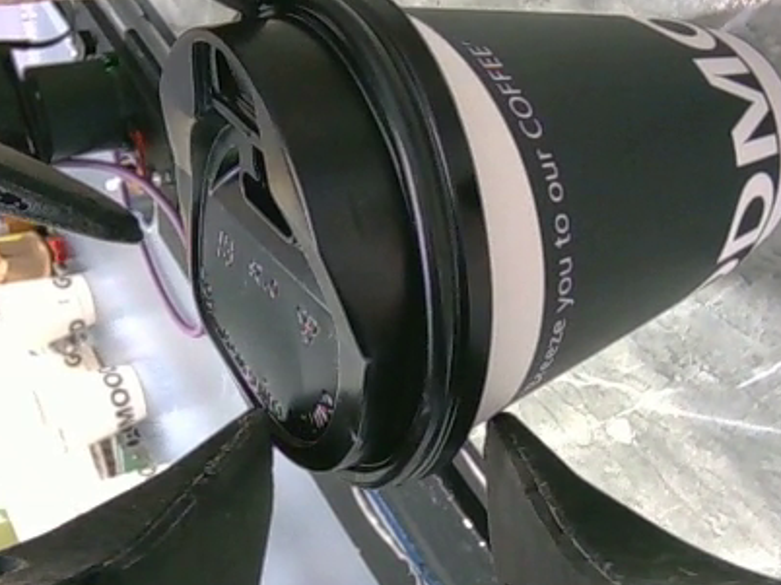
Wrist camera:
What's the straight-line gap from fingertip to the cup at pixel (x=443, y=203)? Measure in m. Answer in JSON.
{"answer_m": 0.057}

